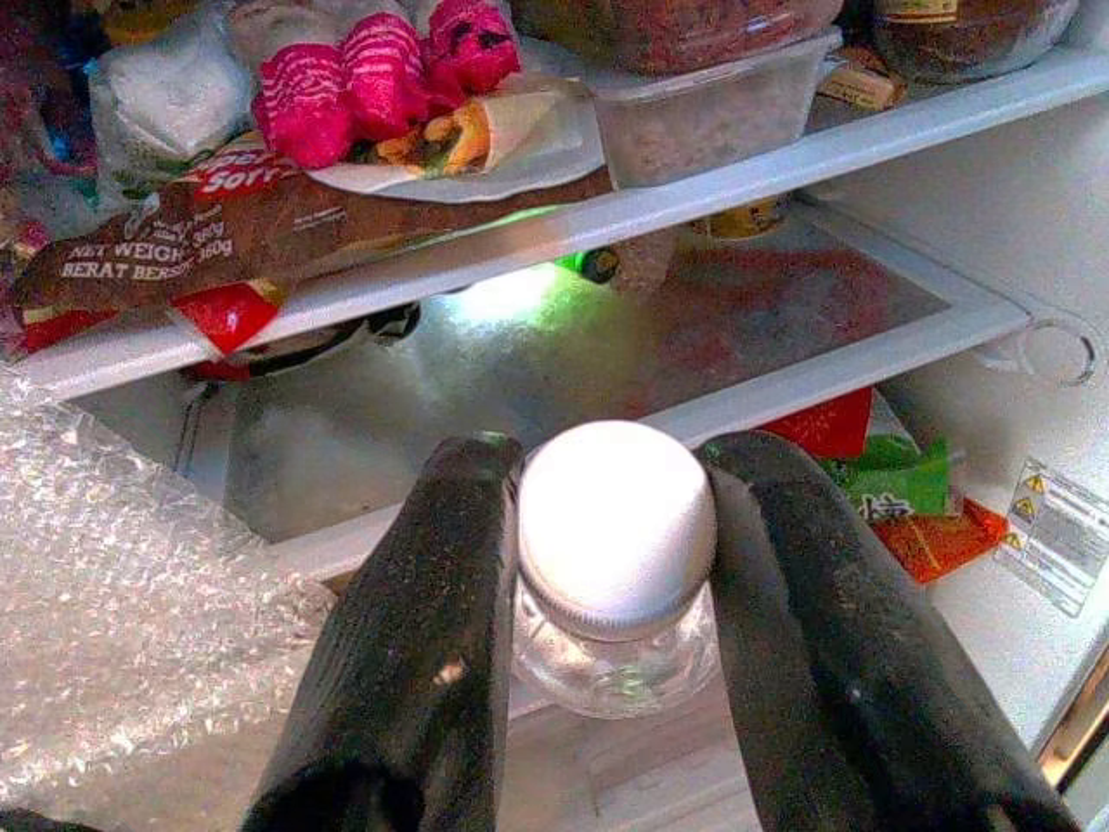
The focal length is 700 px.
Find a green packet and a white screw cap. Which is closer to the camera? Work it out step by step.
Green packet: pixel (894, 481), depth: about 47.7 cm
White screw cap: pixel (617, 512), depth: about 8.7 cm
Depths: 8.7 < 47.7
Answer: white screw cap
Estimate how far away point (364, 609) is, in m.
0.06
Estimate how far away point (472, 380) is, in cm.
50.1
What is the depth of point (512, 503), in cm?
8.4
